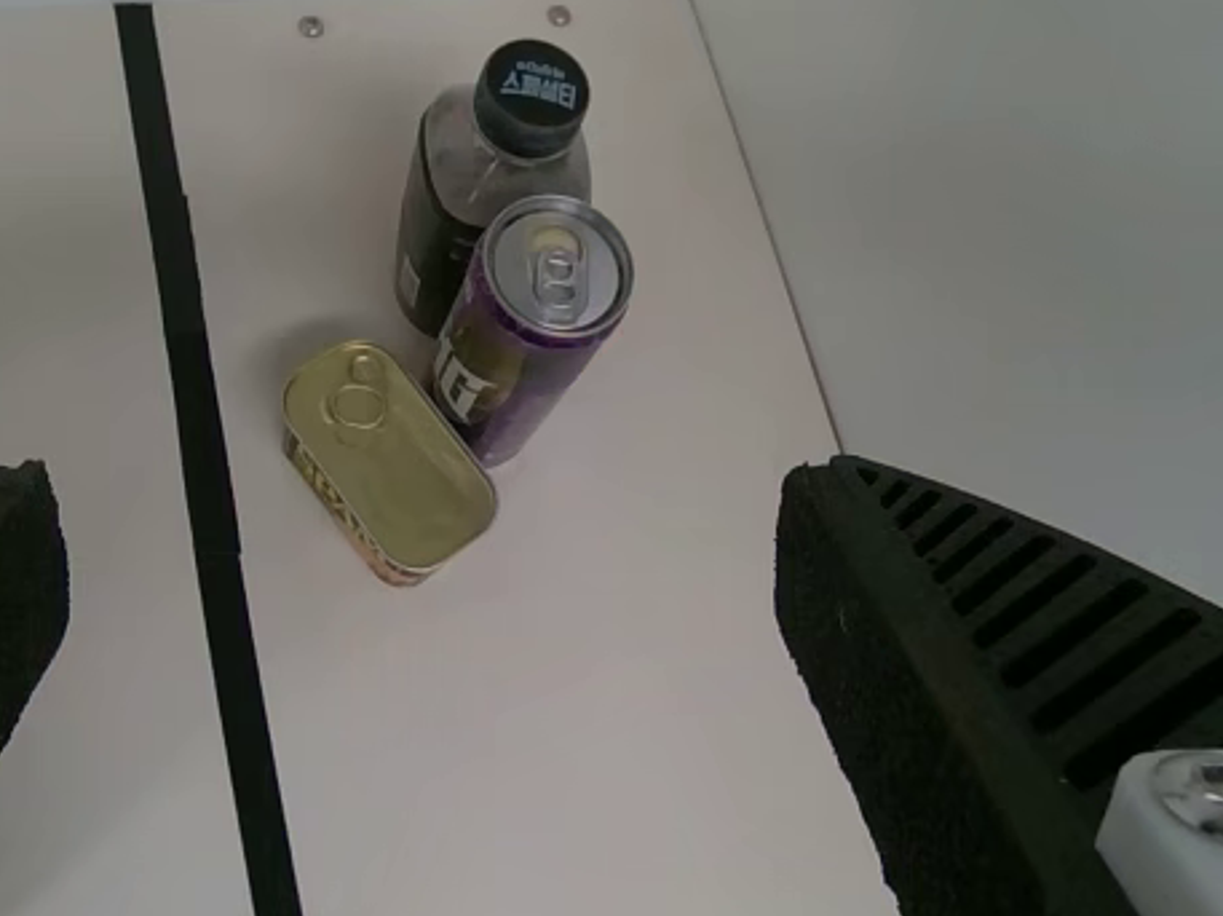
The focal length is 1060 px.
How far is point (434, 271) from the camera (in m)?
0.444
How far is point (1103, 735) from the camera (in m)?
0.068
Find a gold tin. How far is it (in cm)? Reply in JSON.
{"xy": [389, 459], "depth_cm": 43.6}
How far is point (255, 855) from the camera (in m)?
0.418
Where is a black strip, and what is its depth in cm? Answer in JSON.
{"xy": [207, 480], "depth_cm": 46.4}
